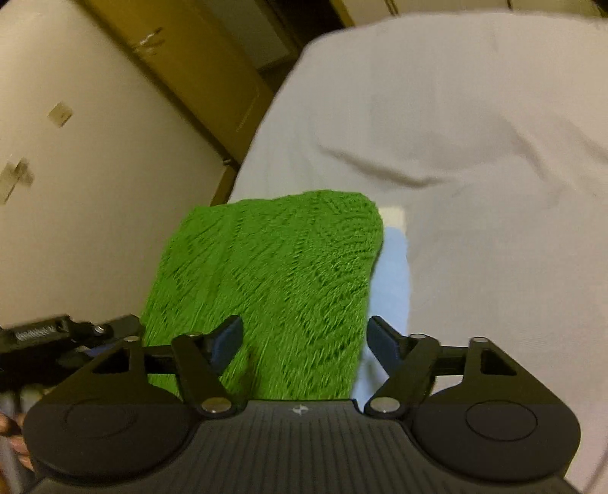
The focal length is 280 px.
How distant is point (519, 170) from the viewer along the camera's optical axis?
0.728 ft

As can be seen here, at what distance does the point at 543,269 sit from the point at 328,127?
0.35 metres

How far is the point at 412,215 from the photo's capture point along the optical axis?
0.890 ft

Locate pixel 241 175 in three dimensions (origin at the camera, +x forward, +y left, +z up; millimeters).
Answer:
(467, 110, 146)

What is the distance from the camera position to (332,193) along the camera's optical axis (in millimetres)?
217

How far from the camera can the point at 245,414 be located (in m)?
0.05

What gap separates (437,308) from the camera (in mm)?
230

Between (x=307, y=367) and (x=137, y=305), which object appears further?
(x=137, y=305)

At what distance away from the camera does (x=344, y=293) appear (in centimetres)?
16.8

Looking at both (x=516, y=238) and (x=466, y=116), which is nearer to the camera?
(x=516, y=238)

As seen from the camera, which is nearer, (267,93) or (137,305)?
(137,305)

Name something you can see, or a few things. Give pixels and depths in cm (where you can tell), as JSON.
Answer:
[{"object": "cream wall", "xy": [76, 208], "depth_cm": 78.7}, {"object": "light blue garment", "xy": [395, 266], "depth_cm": 19.7}, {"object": "wooden door", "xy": [212, 76]}]

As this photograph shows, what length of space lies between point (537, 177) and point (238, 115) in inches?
59.45

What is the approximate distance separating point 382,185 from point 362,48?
44.6 centimetres

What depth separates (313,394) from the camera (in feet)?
0.46

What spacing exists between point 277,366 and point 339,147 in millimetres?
301

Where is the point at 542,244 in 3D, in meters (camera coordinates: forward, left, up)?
(0.193, -0.222, 0.014)

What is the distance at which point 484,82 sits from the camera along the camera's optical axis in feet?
0.92
